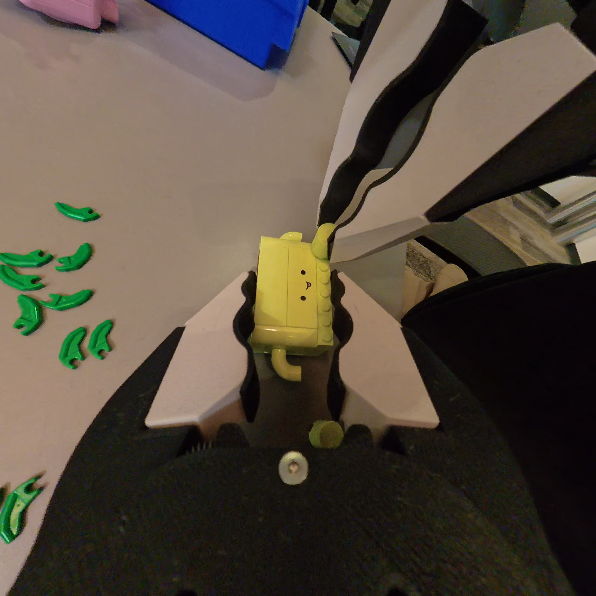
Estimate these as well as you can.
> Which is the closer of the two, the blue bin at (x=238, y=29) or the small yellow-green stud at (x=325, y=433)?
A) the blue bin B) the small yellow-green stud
B
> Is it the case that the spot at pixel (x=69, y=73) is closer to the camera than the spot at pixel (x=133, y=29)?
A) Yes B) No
A
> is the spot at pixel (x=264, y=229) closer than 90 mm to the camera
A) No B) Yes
A
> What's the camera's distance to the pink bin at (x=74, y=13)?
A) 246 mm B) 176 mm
B
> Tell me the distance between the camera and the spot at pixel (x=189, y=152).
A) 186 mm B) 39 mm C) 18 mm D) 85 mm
A
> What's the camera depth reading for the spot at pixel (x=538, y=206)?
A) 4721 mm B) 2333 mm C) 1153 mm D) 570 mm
B
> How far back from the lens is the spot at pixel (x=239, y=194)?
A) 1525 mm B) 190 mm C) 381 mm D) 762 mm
B
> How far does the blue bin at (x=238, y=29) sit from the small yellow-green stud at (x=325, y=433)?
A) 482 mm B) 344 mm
B
